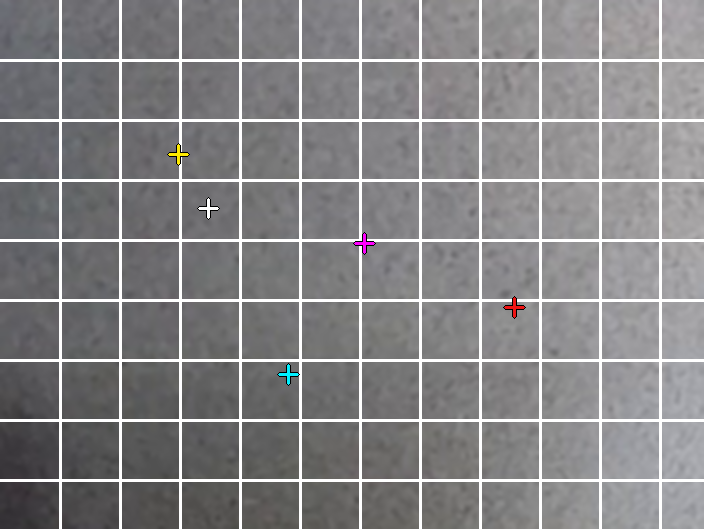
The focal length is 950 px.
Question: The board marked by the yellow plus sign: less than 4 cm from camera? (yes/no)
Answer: no

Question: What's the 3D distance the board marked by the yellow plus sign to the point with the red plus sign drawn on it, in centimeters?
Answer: Looks like 3.9 cm.

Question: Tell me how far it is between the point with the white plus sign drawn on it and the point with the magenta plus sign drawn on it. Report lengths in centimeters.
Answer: About 1.7 cm, straight-line.

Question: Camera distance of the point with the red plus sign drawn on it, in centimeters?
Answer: 10.2 cm or so.

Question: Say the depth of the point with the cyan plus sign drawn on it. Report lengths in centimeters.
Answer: 9.8 cm.

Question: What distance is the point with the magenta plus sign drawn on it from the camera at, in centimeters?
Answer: Maybe 9.9 cm.

